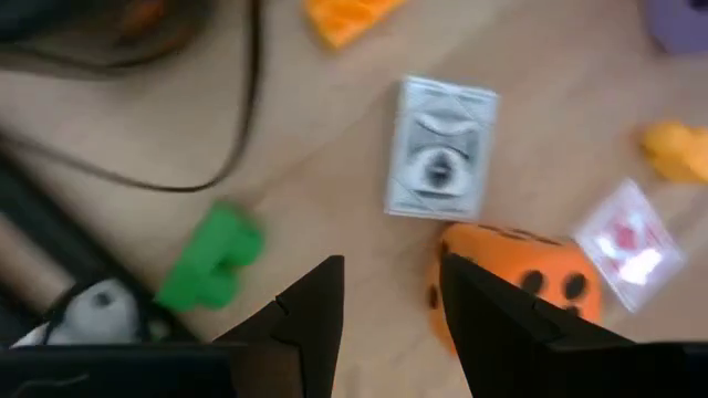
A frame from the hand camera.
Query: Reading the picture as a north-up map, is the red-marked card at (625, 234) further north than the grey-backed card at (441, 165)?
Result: No.
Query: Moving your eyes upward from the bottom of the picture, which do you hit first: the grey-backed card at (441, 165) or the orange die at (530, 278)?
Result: The orange die.
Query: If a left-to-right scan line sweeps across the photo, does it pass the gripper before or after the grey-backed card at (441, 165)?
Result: Before.
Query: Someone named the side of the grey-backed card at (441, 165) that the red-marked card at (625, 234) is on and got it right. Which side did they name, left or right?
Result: Right.
